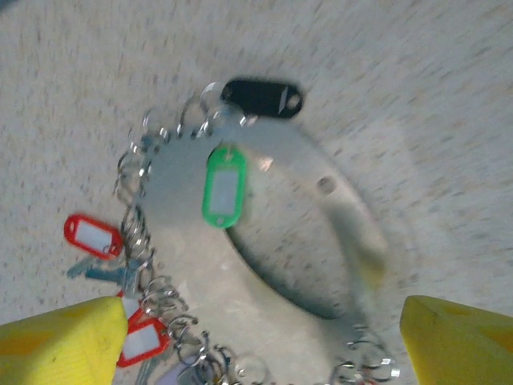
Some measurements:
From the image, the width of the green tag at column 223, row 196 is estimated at 2.3 centimetres.
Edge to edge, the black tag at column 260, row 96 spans 2.2 centimetres.
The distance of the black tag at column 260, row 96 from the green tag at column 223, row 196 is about 6.2 centimetres.
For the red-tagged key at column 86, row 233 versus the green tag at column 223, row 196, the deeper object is the red-tagged key.
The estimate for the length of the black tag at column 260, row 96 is 4.8 centimetres.
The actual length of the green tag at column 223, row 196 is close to 4.7 centimetres.
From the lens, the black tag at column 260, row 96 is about 18.3 centimetres away.
